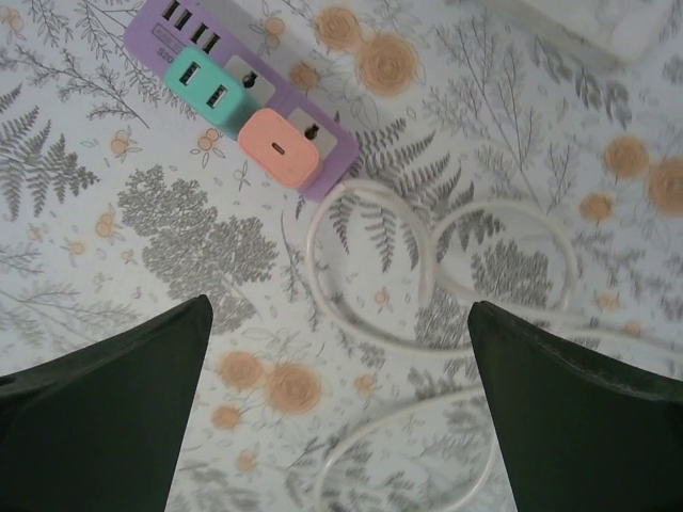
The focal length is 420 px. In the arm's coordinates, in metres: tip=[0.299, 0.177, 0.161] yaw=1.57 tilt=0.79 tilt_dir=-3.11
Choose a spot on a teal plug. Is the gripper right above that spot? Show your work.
Teal plug: at (200, 82)
Where the gripper would land: (347, 265)
Error right in the picture ~ -0.075 m
Error up in the picture ~ 0.102 m
Picture right, in the arm's axes = (cos(yaw), sin(yaw)) = (cos(1.57), sin(1.57)) = (0.001, 1.000)
Picture up, in the arm's axes = (-sin(yaw), cos(yaw)) = (-1.000, 0.001)
Move = error right * picture right + error up * picture up = -0.075 * (0.001, 1.000) + 0.102 * (-1.000, 0.001) = (-0.102, -0.075) m
Target = tip + move = (0.299, 0.177) + (-0.102, -0.075) = (0.197, 0.102) m
Length of the move = sqrt((-0.102)**2 + (-0.075)**2) = 0.127 m
Lined up (within 0.02 m)? 0.127 >= 0.02, so no
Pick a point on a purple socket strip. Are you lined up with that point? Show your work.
Purple socket strip: at (167, 26)
Where the gripper would land: (347, 265)
Error right in the picture ~ -0.111 m
Error up in the picture ~ 0.150 m
Picture right, in the arm's axes = (cos(yaw), sin(yaw)) = (cos(1.57), sin(1.57)) = (0.001, 1.000)
Picture up, in the arm's axes = (-sin(yaw), cos(yaw)) = (-1.000, 0.001)
Move = error right * picture right + error up * picture up = -0.111 * (0.001, 1.000) + 0.150 * (-1.000, 0.001) = (-0.150, -0.111) m
Target = tip + move = (0.299, 0.177) + (-0.150, -0.111) = (0.149, 0.066) m
Length of the move = sqrt((-0.150)**2 + (-0.111)**2) = 0.187 m
Lined up (within 0.02 m)? 0.187 >= 0.02, so no
